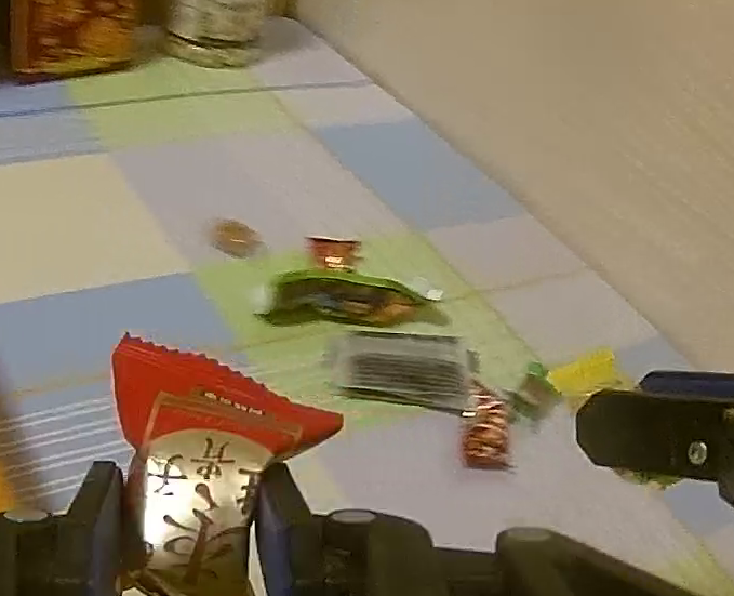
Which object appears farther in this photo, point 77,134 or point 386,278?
point 77,134

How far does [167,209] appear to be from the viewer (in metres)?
0.536

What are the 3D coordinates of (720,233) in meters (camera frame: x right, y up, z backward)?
(0.246, 0.042, -0.518)

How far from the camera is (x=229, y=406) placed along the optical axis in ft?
0.523

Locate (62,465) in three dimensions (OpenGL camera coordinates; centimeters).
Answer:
(-14.3, -8.1, -36.0)

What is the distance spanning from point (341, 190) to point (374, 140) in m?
0.096

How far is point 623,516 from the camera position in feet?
1.406

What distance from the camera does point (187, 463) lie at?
0.143 metres

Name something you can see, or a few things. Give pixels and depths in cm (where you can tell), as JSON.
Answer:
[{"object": "wall", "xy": [702, 88], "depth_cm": 50.2}, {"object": "red snack packet", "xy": [210, 466], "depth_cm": 14.4}, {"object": "green packet", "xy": [350, 299], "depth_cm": 47.9}, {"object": "clear dark packet", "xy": [404, 363]}]

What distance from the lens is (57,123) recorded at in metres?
0.587

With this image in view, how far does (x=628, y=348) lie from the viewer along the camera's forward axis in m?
0.544

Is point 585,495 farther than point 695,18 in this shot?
No

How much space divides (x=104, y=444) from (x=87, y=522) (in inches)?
11.35

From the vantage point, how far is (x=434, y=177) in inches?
25.70

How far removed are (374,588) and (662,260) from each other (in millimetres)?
523

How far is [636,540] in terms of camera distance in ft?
1.365

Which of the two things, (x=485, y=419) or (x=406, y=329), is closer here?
(x=485, y=419)

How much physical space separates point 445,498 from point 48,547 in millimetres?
330
